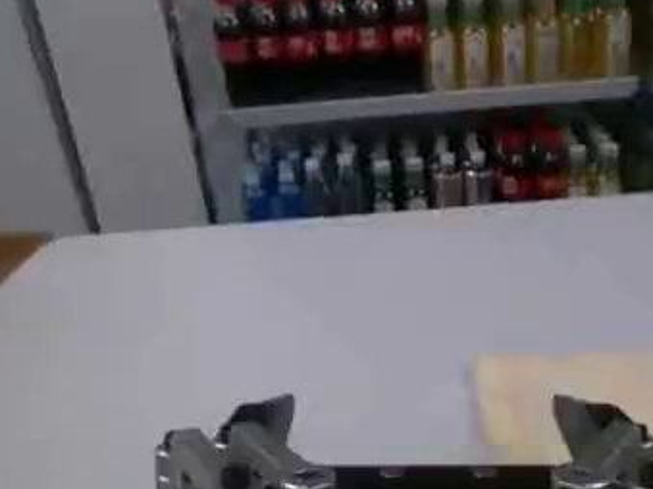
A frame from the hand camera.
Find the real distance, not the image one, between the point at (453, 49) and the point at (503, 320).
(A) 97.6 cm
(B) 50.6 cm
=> (A) 97.6 cm
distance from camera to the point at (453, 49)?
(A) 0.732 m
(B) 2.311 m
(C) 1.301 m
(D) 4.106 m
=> (C) 1.301 m
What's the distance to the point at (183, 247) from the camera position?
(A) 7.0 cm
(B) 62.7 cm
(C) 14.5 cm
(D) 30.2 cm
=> (B) 62.7 cm
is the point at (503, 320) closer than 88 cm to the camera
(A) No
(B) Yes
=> (B) Yes
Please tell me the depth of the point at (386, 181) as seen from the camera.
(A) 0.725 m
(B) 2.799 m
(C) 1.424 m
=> (C) 1.424 m
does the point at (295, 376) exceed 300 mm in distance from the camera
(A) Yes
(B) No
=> (A) Yes
